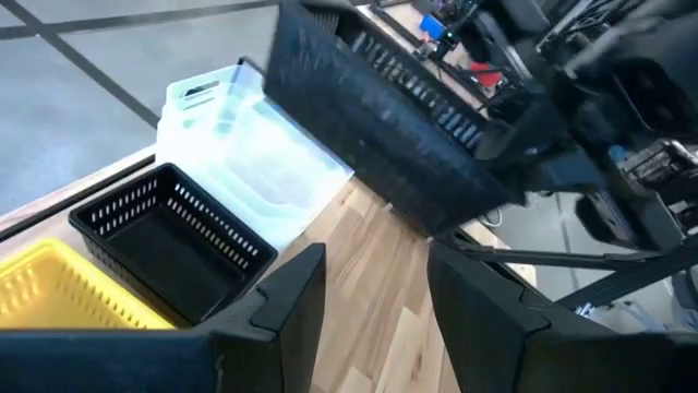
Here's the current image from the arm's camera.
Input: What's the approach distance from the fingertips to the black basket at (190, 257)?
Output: 27.7 centimetres
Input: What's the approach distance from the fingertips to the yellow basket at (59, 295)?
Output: 16.1 centimetres
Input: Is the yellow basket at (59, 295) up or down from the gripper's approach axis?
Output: down
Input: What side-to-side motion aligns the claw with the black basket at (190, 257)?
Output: left by 20.5 centimetres
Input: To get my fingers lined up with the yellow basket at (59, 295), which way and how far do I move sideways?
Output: left by 26.5 centimetres
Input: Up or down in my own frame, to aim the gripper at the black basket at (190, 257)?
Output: down
